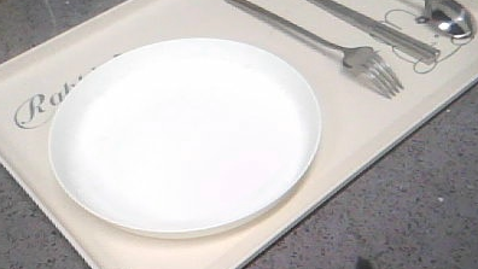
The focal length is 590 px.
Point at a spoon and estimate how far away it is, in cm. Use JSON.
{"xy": [444, 15], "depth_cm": 48.4}
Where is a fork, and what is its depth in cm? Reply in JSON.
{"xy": [361, 60], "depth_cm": 45.2}
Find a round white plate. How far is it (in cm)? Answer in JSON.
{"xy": [186, 135], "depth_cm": 41.5}
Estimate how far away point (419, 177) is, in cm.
38.5
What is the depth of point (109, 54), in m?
0.485
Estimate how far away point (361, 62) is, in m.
0.451
